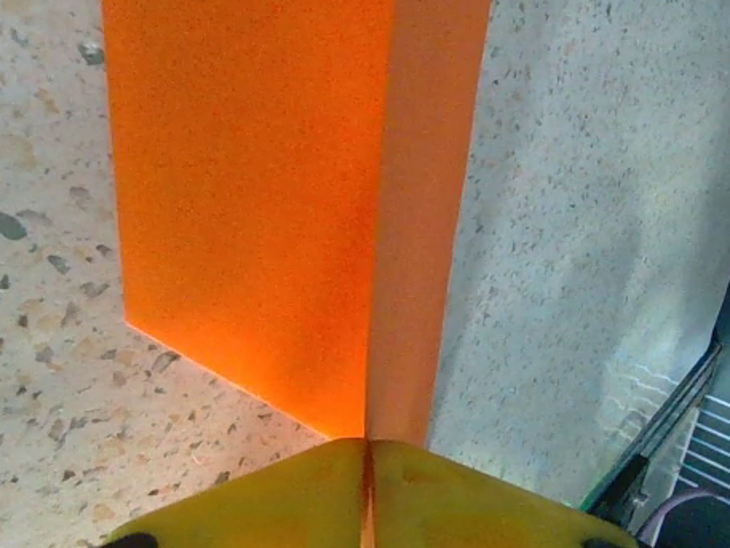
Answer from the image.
The paper seen at x=262, y=131: does the gripper go up or down in its camera picture to point straight at it? Up.
How far ahead of your fingertips is the paper seen at x=262, y=131, counting only the way the gripper faces? 1.0 cm.
The paper seen at x=262, y=131 - right of the hand or not? Return a boolean. False
